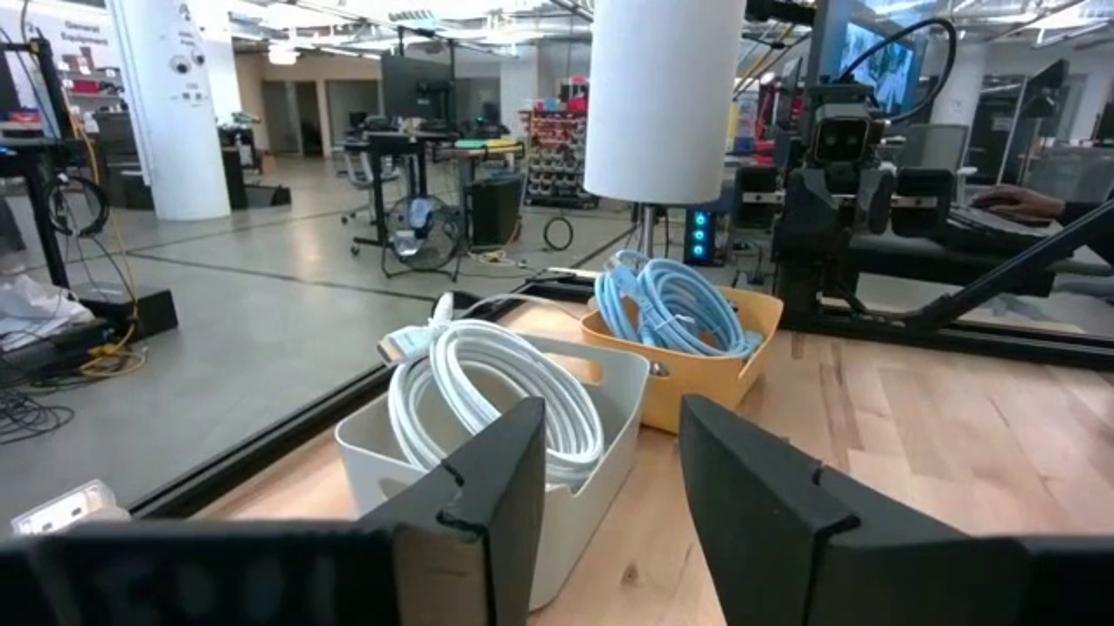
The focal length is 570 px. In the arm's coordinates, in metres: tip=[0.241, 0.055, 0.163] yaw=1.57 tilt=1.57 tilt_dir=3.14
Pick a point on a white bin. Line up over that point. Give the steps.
White bin: pixel (380, 472)
Spot straight below the gripper: below the picture
Offset right in the picture ≈ -0.101 m
Offset up in the picture ≈ 0.142 m
Picture right, in the arm's axes = (cos(yaw), sin(yaw)) = (cos(1.57), sin(1.57)) = (0.001, 1.000)
Picture up, in the arm's axes = (-sin(yaw), cos(yaw)) = (-1.000, 0.001)
Move = offset right · picture right + offset up · picture up = -0.101 · (0.001, 1.000) + 0.142 · (-1.000, 0.001) = (-0.142, -0.101) m
New position = tip + move = (0.241, 0.055) + (-0.142, -0.101) = (0.099, -0.046) m
Distance to move = √((-0.142)² + (-0.101)²) = 0.174 m
Lined up before moving (within 0.02 m)? 0.174 ≥ 0.02, so no
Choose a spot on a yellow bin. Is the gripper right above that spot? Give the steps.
Yellow bin: pixel (718, 376)
Spot straight below the gripper: below the picture
Offset right in the picture ≈ 0.102 m
Offset up in the picture ≈ 0.271 m
Picture right, in the arm's axes = (cos(yaw), sin(yaw)) = (cos(1.57), sin(1.57)) = (0.001, 1.000)
Picture up, in the arm's axes = (-sin(yaw), cos(yaw)) = (-1.000, 0.001)
Move = offset right · picture right + offset up · picture up = 0.102 · (0.001, 1.000) + 0.271 · (-1.000, 0.001) = (-0.271, 0.102) m
New position = tip + move = (0.241, 0.055) + (-0.271, 0.102) = (-0.030, 0.157) m
Distance to move = √((-0.271)² + 0.102²) = 0.290 m
Lined up (within 0.02 m)? 0.290 ≥ 0.02, so no
